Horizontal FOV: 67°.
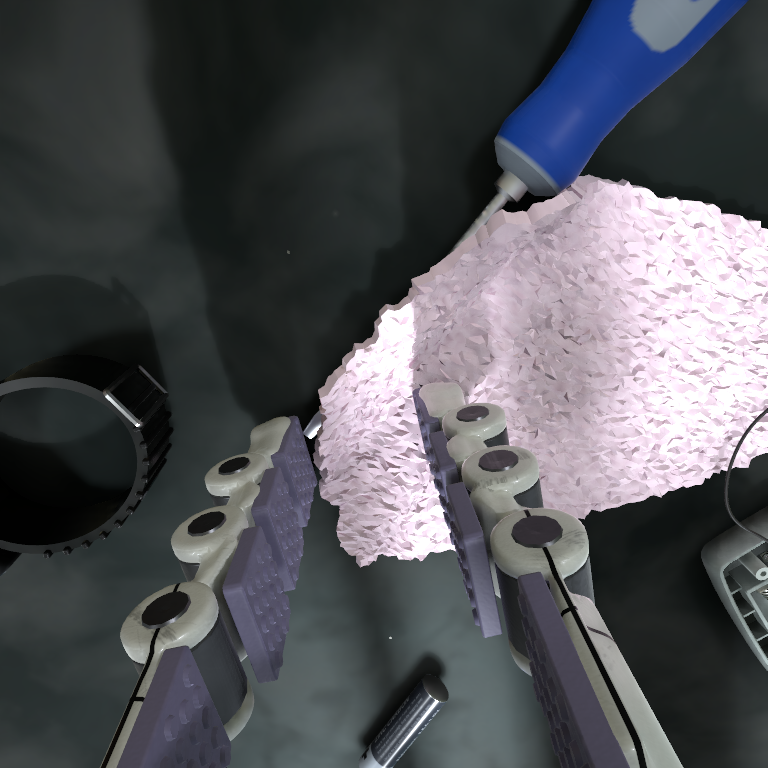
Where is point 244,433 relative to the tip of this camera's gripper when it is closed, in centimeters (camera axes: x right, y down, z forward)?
(-3.5, -0.7, 1.8)

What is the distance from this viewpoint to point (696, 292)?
15.5cm

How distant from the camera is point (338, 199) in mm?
146

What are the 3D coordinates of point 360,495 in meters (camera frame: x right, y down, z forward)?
(-0.007, 0.033, 0.171)

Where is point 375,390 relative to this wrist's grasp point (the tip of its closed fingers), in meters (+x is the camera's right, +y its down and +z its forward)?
(0.003, -0.020, 0.008)

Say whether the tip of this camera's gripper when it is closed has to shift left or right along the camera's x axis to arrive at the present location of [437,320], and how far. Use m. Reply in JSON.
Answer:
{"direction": "right", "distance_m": 0.019}

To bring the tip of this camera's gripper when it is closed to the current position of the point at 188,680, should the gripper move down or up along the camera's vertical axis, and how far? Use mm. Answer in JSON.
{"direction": "down", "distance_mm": 21}

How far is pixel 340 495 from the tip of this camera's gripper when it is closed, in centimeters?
2.7

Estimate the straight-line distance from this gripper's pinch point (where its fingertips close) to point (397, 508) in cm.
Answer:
2.9

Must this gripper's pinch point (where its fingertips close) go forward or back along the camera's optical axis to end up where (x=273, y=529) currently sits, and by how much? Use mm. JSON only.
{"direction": "back", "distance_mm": 28}

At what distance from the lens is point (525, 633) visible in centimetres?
8.2

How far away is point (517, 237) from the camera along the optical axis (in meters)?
0.14

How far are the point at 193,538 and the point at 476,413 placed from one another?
67 millimetres

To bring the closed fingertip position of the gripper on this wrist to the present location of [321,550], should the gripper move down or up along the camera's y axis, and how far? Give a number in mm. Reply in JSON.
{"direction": "down", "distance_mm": 31}

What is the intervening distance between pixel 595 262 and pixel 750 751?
20.5 centimetres

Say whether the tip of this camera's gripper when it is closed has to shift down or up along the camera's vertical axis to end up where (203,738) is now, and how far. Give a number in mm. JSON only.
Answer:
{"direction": "down", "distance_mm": 30}

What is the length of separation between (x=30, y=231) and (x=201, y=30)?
0.07 metres

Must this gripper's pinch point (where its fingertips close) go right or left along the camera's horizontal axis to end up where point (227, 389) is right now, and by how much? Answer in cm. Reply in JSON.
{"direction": "left", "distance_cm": 3.9}

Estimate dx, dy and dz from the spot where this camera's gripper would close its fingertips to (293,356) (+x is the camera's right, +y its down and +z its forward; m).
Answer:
(-0.020, -0.029, 0.011)

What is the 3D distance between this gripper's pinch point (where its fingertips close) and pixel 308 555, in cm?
5.0
